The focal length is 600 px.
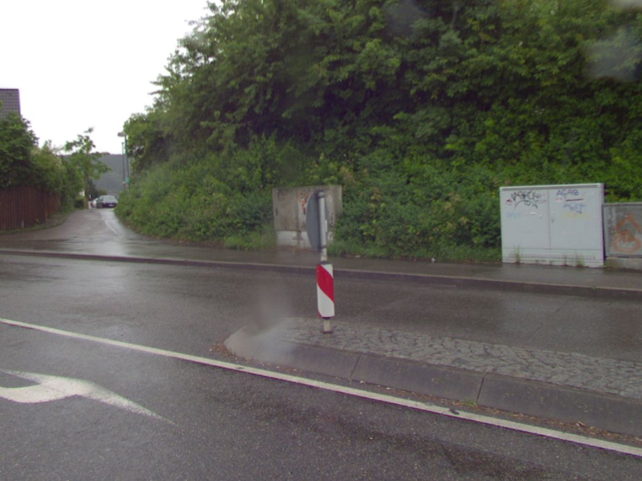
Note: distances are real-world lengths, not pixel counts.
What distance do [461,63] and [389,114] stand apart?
2.71 m

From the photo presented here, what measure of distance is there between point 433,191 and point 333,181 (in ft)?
9.14

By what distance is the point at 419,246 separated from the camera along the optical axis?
13.7m

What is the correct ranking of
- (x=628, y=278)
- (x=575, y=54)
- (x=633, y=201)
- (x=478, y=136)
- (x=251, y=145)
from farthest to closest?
(x=251, y=145) → (x=478, y=136) → (x=575, y=54) → (x=633, y=201) → (x=628, y=278)

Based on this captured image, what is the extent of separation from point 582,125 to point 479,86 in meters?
2.57

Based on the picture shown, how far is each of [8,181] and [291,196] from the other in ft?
41.8

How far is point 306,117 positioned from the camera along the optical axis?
17647 millimetres

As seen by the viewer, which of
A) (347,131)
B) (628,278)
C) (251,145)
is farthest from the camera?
(251,145)

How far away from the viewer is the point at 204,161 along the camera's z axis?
20.4 metres

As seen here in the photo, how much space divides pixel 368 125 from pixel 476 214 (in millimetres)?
5195

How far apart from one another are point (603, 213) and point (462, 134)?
479 cm

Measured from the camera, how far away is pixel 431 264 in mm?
13563

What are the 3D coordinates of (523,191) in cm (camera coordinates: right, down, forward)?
(399, -98, 1255)

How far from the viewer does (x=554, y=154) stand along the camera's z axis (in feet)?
50.3

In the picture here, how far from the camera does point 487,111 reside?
18096 mm

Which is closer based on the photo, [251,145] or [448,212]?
[448,212]

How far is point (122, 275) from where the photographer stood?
11812 millimetres

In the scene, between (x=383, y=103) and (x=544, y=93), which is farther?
(x=383, y=103)

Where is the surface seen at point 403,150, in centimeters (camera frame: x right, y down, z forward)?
(219, -239, 1654)

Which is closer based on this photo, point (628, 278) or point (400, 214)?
point (628, 278)

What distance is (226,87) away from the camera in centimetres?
1767

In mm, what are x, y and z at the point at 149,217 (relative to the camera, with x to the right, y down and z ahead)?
(-5876, -747, 20040)

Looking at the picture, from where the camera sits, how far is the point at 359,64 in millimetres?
16074
